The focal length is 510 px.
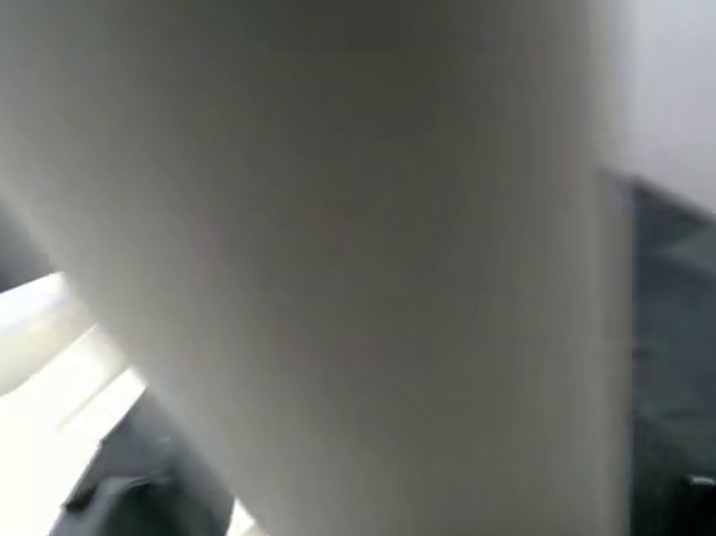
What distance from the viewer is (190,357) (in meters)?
0.062

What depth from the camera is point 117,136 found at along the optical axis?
4.9cm

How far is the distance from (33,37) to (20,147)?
0.041 ft

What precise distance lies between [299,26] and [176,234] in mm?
24

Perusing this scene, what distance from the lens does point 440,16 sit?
0.137 feet

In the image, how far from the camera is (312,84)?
0.142ft

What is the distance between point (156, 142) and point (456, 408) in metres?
0.042

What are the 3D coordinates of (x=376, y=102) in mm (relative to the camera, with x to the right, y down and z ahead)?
(2, -14, 44)

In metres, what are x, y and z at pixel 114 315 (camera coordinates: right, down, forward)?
(-0.030, 0.006, 0.063)

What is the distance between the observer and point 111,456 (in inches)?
2.67

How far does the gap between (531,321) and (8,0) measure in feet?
0.190

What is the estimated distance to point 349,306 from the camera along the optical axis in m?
0.052

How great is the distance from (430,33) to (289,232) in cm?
2.1

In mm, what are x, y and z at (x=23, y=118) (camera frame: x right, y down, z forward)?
(-33, -15, 50)

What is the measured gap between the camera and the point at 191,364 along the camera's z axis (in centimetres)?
6.3

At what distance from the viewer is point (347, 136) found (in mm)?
45

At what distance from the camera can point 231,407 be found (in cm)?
6.5

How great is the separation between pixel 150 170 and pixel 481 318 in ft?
0.120
